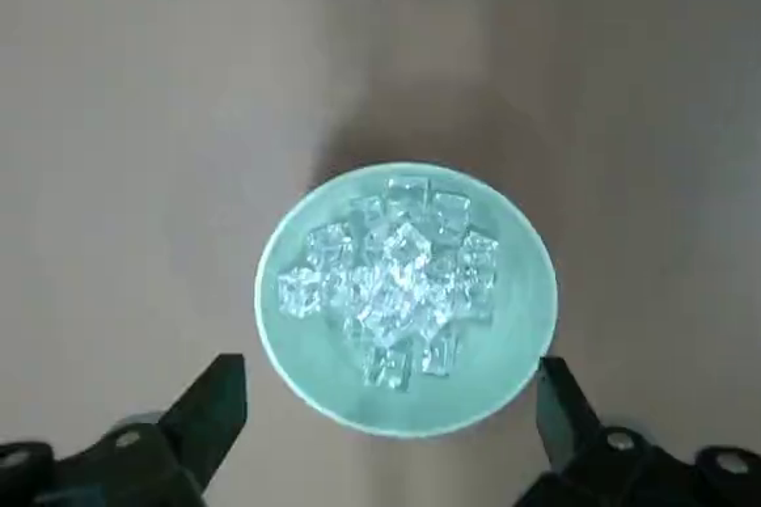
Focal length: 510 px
the pale green bowl seen at <402, 408> distance from viewpoint	26.3 cm.
ice cubes position in the image	<400, 283>
